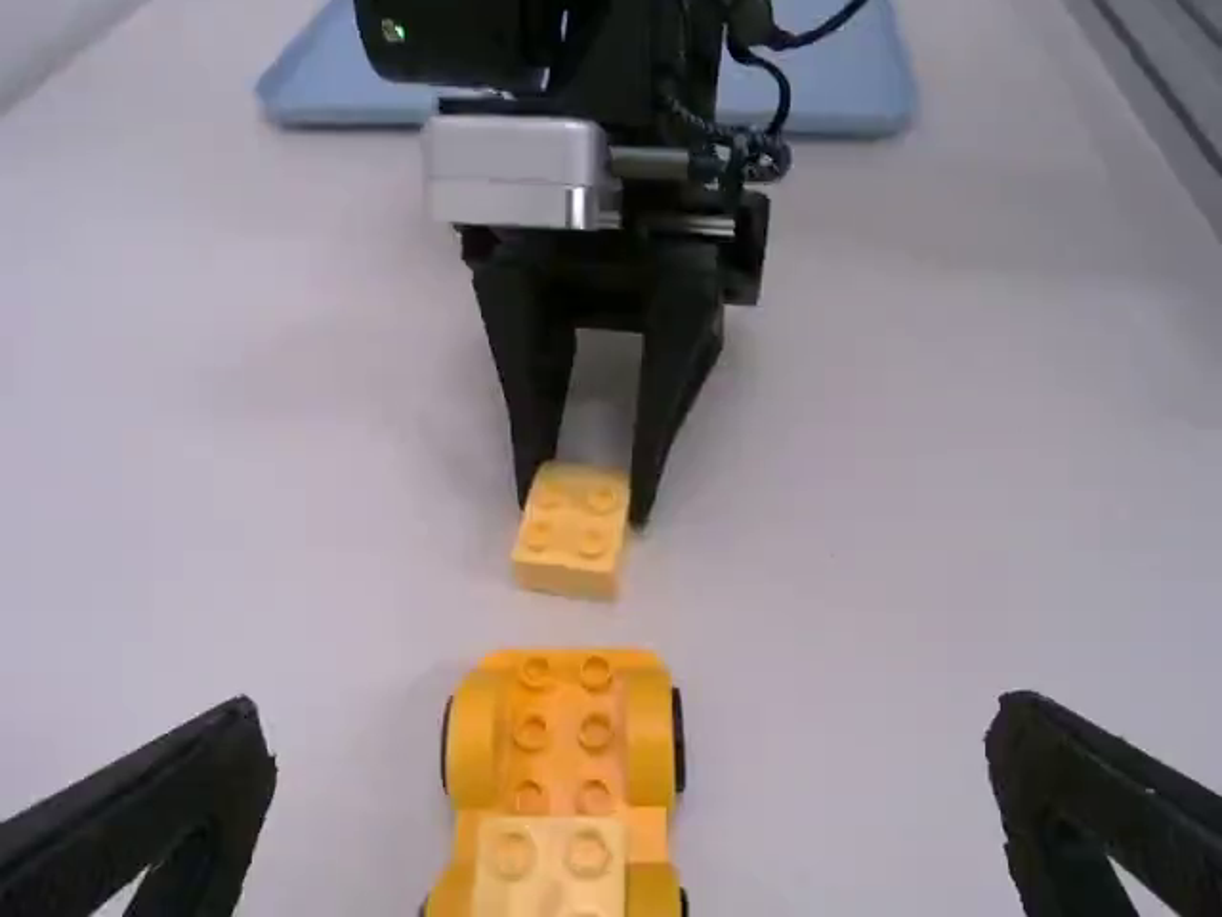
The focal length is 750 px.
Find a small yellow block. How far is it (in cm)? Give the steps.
Position in the image: (575, 516)
Opposite edges: (561, 595), (580, 467)
Span in the image = √((580 − 561)² + (595 − 467)²) = 129 px
True span ≈ 4.1 cm
Depth = focal length × true span / span in the image = 750 × 4.1 / 129 = 23.8 cm
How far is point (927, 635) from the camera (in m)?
0.227
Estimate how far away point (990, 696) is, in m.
0.215
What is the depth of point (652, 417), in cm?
23.1
